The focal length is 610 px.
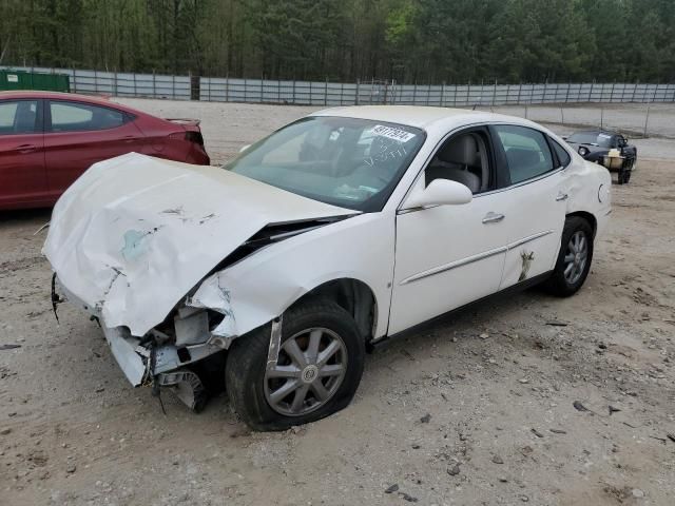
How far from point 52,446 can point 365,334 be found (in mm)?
1691

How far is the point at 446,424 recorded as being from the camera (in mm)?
3277

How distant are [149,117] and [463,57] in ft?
214

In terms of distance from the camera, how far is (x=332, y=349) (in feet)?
10.2

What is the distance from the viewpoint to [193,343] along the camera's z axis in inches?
109

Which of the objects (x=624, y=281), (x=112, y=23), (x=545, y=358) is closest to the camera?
(x=545, y=358)

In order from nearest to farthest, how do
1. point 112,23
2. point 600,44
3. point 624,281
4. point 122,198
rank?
point 122,198 → point 624,281 → point 112,23 → point 600,44

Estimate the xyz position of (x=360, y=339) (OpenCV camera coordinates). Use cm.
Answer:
(12, 46, 322)

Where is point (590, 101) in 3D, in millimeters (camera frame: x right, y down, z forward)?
(26216, -15708, 62875)

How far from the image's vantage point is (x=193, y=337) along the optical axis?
9.13ft

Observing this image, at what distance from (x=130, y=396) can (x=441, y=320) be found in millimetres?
1922

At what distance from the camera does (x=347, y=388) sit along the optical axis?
328cm

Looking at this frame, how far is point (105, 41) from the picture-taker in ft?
206

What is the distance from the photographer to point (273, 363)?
9.37 feet

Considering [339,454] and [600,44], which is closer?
[339,454]

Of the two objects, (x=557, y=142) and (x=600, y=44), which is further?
(x=600, y=44)

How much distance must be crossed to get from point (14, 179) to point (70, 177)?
21.1 inches

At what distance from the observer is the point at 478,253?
3.91m

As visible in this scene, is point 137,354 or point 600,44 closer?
point 137,354

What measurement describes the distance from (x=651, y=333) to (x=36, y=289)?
484cm

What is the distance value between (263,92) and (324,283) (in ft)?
150

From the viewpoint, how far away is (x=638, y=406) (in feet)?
11.8

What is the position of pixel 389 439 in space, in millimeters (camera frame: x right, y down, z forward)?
(268, 956, 3111)
